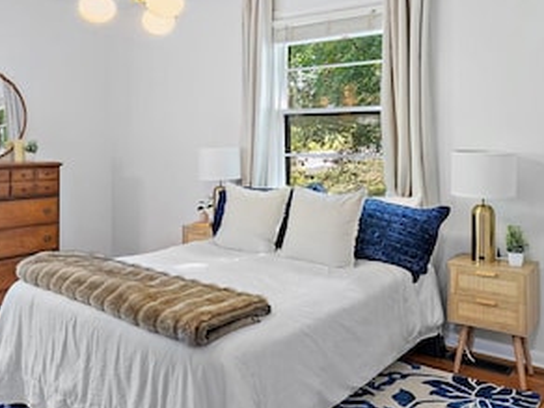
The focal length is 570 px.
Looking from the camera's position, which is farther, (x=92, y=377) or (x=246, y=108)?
(x=246, y=108)

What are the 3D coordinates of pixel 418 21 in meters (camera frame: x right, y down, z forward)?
(0.95, -1.20, 3.67)

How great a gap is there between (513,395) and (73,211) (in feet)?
13.0

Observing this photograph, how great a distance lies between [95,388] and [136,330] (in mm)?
333

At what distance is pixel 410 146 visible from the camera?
3.79 m

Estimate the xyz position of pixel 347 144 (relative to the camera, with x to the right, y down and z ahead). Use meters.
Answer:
(0.56, -0.46, 4.33)

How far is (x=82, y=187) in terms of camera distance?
5.50 metres

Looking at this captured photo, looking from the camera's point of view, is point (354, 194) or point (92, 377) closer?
point (92, 377)

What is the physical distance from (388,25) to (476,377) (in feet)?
7.33

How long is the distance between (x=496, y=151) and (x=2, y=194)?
355 centimetres

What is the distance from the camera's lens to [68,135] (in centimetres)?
530

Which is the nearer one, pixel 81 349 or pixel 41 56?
pixel 81 349

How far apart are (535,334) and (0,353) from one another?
9.86 feet

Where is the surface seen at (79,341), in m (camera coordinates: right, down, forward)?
(-0.84, 0.59, 2.50)

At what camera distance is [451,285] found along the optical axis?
3451mm

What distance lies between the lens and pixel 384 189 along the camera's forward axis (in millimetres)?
4121

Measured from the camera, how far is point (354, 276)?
317cm

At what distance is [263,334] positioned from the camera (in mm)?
2343

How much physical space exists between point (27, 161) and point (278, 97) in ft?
7.18

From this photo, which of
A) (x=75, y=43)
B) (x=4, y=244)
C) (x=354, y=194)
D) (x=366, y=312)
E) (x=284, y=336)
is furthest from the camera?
(x=75, y=43)

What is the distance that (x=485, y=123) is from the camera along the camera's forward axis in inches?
142

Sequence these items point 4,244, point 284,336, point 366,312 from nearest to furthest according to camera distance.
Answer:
point 284,336
point 366,312
point 4,244

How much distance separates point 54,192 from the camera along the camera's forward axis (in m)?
4.71
